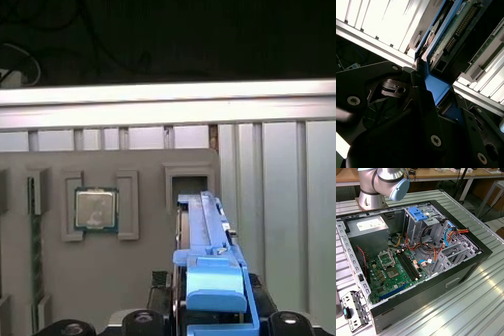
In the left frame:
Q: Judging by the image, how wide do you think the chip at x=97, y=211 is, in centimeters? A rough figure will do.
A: 4 centimeters
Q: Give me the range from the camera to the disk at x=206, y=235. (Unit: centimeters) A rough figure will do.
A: 17 centimeters
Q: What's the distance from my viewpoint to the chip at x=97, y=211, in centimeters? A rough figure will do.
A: 35 centimeters
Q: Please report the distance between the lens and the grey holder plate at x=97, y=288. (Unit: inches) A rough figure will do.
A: 14 inches
